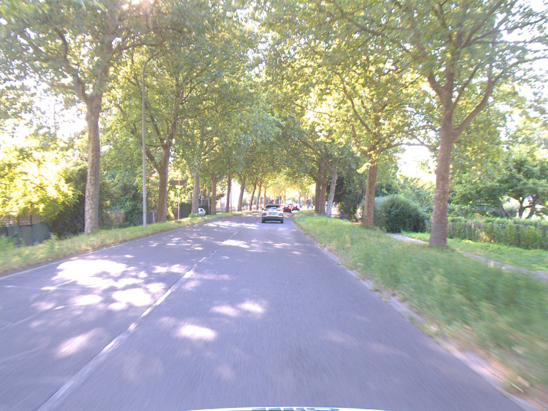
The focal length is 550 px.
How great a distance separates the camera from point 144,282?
10.5 meters

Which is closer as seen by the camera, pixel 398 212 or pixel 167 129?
pixel 167 129

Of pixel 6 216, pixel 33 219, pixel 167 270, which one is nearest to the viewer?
pixel 167 270

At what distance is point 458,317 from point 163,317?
378 centimetres

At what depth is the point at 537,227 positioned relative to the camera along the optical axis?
32.1 m

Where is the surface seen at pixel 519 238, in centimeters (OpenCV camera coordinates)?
(1507, 196, 3422)

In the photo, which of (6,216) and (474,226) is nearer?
(6,216)

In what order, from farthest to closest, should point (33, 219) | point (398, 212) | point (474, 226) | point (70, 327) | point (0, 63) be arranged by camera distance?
point (398, 212) → point (474, 226) → point (33, 219) → point (0, 63) → point (70, 327)

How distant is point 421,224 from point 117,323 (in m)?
43.9

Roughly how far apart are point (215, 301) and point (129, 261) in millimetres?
6291

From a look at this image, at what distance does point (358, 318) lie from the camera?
7443 millimetres

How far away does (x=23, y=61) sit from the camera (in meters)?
19.4

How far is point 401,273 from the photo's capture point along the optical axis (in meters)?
8.99

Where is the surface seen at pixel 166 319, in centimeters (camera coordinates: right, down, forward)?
(-141, 143, 727)

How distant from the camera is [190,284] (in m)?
10.3

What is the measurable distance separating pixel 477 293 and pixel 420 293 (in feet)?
2.41

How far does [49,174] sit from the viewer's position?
104 feet

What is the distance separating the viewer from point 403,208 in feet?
160

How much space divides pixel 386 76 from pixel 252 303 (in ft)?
55.9

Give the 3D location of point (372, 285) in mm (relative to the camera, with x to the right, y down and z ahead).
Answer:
(1862, 1434, 10501)

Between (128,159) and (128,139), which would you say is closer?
(128,139)

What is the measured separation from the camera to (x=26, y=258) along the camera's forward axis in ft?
43.8

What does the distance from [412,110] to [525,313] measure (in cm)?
2315
